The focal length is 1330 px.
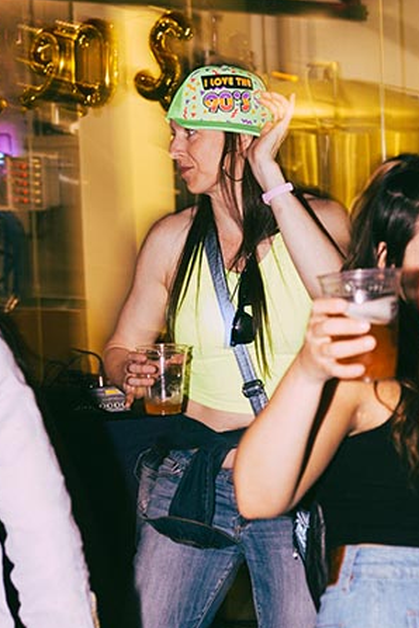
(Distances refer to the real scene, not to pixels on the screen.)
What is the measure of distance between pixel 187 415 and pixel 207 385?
0.12 m

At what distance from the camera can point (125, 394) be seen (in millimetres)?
3704

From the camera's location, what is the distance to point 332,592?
191 centimetres

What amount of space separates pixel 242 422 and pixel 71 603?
3.98 feet

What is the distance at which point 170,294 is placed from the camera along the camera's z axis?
127 inches

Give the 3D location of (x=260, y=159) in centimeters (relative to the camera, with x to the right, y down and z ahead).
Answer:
(12, -36, 309)

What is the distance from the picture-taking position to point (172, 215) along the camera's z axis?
11.0 feet

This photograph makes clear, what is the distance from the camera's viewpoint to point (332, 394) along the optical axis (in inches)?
75.3

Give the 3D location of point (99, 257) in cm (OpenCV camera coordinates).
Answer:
(-61, -31, 738)

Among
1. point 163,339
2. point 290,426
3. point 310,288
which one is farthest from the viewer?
point 163,339

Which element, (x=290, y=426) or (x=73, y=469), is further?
(x=73, y=469)

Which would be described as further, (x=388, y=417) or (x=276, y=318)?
(x=276, y=318)

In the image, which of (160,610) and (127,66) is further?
(127,66)

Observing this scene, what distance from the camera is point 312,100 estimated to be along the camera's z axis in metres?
7.11

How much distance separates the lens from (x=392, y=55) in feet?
22.9

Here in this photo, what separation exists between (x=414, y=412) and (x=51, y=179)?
218 inches

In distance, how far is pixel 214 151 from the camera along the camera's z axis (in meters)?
3.25

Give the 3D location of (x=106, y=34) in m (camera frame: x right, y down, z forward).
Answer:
(-0.55, -1.48, 6.96)

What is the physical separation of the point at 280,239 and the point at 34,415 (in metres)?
1.36

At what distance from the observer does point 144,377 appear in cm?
340

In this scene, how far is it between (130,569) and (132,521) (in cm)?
15

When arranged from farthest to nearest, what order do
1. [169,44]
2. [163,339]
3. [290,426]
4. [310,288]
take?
[169,44]
[163,339]
[310,288]
[290,426]

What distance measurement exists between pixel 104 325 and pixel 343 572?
5585 millimetres
